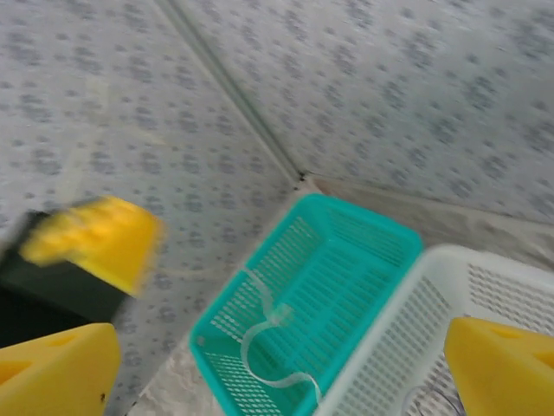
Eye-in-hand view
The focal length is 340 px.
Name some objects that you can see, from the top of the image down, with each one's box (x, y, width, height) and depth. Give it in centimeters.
- teal plastic basket: [190, 194, 232, 222], 63.4 cm
- white plastic basket: [315, 245, 239, 171], 43.1 cm

